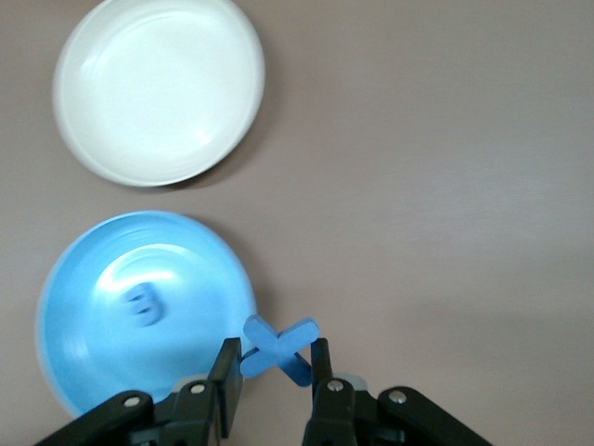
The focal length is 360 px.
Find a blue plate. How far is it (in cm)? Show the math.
Pixel: (145, 296)
Opposite edges: (41, 364), (232, 252)
Span in the image = √((232 - 41)² + (364 - 252)²) = 221 px
Real span ≈ 20.3 cm
Distance from the camera = focal length · real span / span in the image = 360 · 20.3 / 221 = 33.1 cm
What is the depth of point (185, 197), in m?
0.346
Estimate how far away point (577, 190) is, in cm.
31.1
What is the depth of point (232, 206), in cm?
34.0
